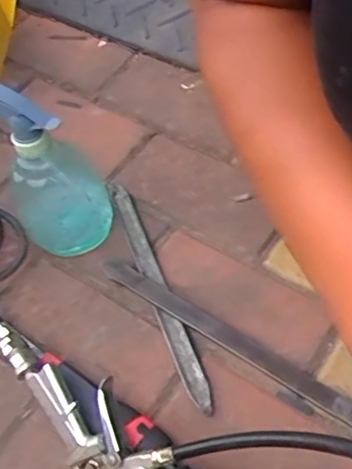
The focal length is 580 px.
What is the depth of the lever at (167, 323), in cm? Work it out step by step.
Edge pixels: (111, 183), (209, 415)
Actual size ≈ 24.4 cm
Size in the image = √((209 − 111)² + (415 − 183)²) = 252 px
Distance from the camera = focal length × actual size / size in the image = 580 × 24.4 / 252 = 56.2 cm
